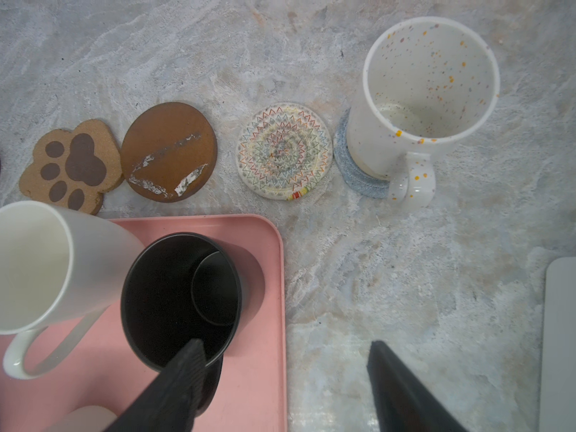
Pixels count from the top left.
Q: Depth of pixel [363, 57] from the viewer? Tell me briefly.
A: 289 mm, roughly.
Q: At what distance from the camera does pixel [308, 29] appear? Answer in a sentence.
A: Pixel [308, 29] sits about 301 mm away.
Q: depth from camera for pixel [465, 206]
Tell me briefly.
A: Close to 250 mm.
Q: Is pixel [140, 277] more remote from the camera than pixel [8, 409]?
A: No.
Q: How far is pixel [485, 193] from where the picture was taken? Answer in a sentence.
A: It's roughly 250 mm from the lens.
Q: How far does pixel [121, 351] lie from the point of view of this shot? Answer in a sentence.
A: I'd estimate 250 mm.
